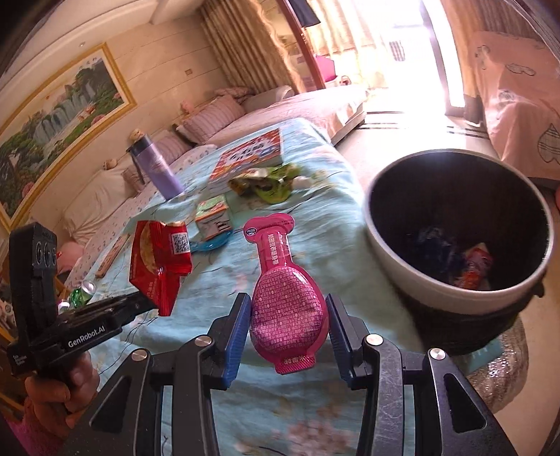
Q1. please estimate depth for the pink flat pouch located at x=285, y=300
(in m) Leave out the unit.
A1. 0.11

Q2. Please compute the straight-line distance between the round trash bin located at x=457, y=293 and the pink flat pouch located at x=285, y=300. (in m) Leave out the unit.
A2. 0.11

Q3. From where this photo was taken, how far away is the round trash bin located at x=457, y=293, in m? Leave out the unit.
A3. 0.10

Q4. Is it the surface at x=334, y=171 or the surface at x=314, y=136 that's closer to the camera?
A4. surface at x=334, y=171

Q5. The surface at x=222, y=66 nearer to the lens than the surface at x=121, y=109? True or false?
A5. false

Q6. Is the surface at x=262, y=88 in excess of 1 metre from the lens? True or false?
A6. true

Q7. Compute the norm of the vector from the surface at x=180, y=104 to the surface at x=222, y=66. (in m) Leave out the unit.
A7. 0.80

